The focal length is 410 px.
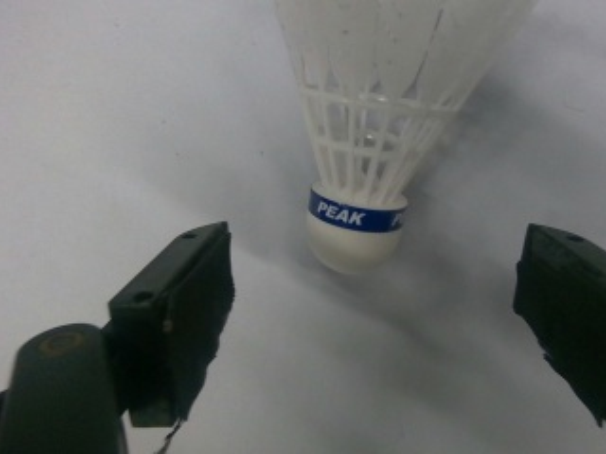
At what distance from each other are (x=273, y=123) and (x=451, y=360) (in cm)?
9.0

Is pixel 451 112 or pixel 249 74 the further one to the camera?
pixel 249 74

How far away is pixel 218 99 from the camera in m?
0.126

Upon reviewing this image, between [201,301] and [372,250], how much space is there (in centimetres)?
4.3

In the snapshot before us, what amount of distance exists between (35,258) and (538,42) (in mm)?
169

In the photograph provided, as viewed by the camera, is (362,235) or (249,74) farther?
(249,74)

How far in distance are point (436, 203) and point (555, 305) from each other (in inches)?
1.93

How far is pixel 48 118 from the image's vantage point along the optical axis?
0.135m

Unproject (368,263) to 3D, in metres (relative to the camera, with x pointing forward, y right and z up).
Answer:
(0.105, 0.017, -0.009)

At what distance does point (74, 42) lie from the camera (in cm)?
13.1

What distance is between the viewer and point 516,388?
0.122 metres

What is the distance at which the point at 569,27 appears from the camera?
4.33 inches

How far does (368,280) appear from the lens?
12.5cm

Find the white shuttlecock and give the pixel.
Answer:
[377,122]

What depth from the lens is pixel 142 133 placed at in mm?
131

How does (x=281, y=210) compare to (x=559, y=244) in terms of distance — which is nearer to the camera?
(x=559, y=244)

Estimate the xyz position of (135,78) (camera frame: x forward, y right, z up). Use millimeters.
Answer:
(129, -51, 46)

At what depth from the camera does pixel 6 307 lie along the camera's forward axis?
143 mm
